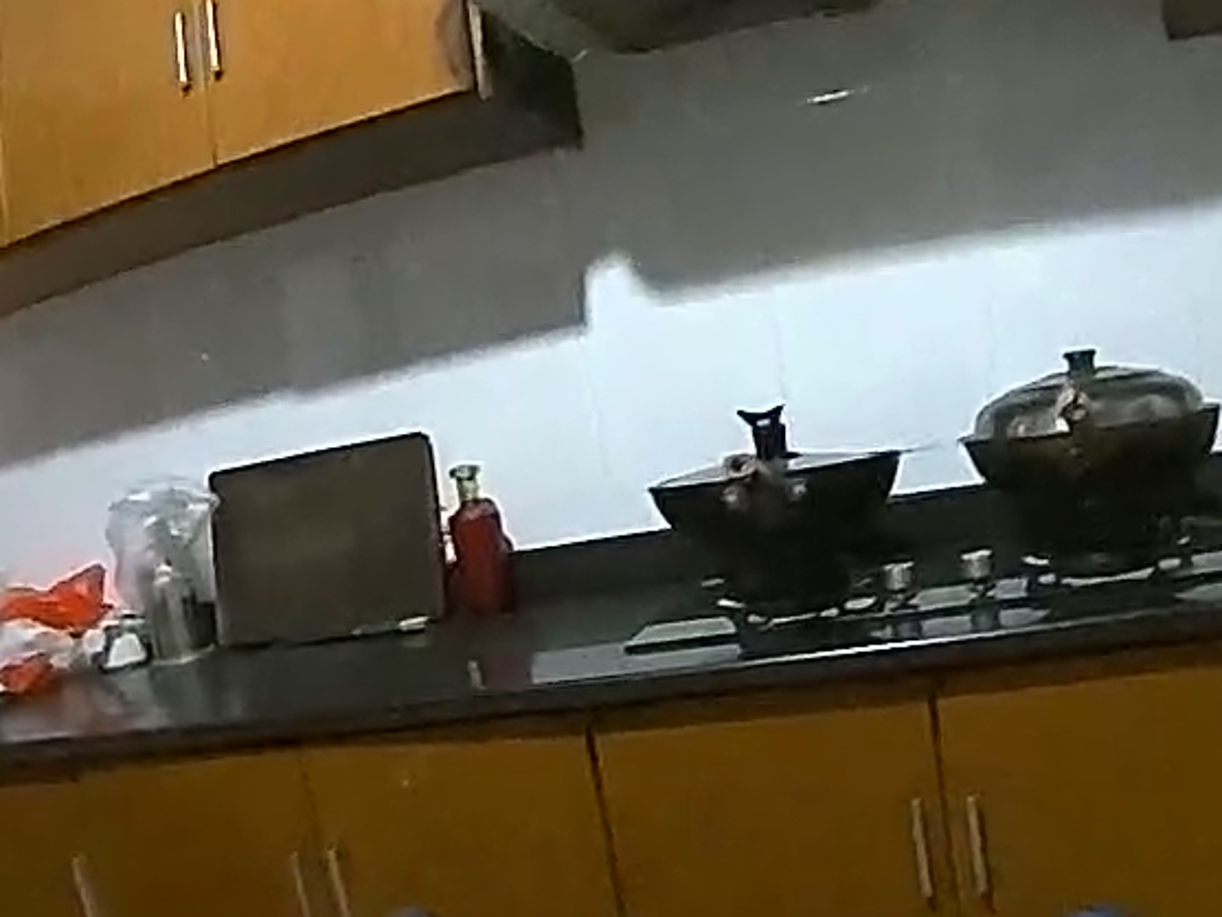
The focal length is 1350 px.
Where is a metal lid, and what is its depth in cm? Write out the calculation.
Pixel: (1082, 400)
Endpoints: (997, 398), (1187, 381)
Size in the image = √((1187 - 997)² + (398 - 381)²) = 191 px
True size ≈ 23.0 cm
Depth = focal length · true size / size in the image = 1350 · 23.0 / 191 = 162.6 cm
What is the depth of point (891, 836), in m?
1.429
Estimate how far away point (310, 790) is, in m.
1.565
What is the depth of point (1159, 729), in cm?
135.4
